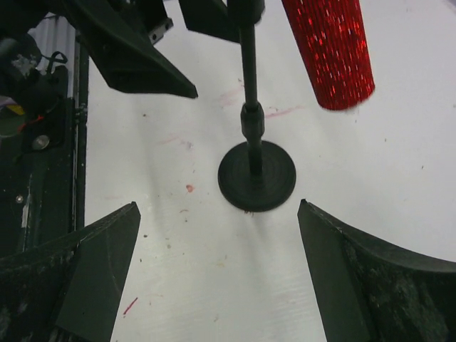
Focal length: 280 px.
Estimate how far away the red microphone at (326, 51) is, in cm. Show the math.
True size ≈ 3.8 cm
Endpoints: (302, 57), (366, 43)
Size in the image = sqrt((366 - 302)^2 + (57 - 43)^2) = 66 px
Depth = focal length * true size / size in the image = 280 * 3.8 / 66 = 16.1 cm
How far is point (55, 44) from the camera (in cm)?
60.3
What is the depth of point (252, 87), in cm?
25.2
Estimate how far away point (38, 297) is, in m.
0.07
